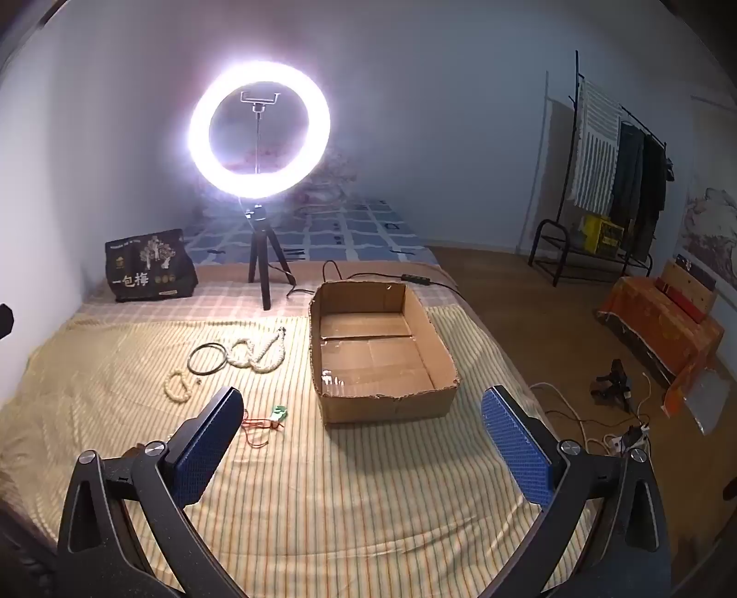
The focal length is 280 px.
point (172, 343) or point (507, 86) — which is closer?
point (172, 343)

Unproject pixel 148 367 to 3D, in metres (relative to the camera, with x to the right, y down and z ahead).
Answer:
(-0.349, 0.102, 0.358)

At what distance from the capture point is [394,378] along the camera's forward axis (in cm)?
39.0

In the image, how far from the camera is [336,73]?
4.150 ft

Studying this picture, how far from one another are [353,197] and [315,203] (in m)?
0.509

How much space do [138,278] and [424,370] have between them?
63.1cm

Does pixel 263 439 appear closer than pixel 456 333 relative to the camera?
Yes

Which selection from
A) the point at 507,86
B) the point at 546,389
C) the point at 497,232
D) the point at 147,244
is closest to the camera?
the point at 147,244

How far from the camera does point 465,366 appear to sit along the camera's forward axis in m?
0.422

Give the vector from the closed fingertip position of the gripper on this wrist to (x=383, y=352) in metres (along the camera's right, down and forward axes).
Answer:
(0.032, 0.036, 0.307)

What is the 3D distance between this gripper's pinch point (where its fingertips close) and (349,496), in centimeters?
19.8

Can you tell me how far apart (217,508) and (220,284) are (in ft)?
1.672

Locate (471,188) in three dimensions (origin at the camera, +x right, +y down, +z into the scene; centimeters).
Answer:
(75.5, -80.8, 174.1)

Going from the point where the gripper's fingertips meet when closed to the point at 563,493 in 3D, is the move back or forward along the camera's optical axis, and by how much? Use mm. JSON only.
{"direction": "back", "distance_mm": 85}

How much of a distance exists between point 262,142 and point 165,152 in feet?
2.562

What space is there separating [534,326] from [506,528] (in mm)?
1158

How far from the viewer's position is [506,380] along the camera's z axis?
0.393 metres

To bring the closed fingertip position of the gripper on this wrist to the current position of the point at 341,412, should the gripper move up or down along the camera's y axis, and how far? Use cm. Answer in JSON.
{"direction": "down", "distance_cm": 8.2}

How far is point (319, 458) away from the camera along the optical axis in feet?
0.923

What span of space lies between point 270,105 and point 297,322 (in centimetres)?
40.0

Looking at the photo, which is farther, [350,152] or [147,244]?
[350,152]

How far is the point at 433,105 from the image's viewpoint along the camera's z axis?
4.632 ft

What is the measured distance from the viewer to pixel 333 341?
0.453m

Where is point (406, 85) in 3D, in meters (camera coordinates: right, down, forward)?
(0.266, -1.347, 1.338)

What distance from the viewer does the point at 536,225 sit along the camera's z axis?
1889mm

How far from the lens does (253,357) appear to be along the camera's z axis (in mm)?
403

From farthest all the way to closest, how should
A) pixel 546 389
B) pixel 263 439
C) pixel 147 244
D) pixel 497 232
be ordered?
1. pixel 497 232
2. pixel 546 389
3. pixel 147 244
4. pixel 263 439
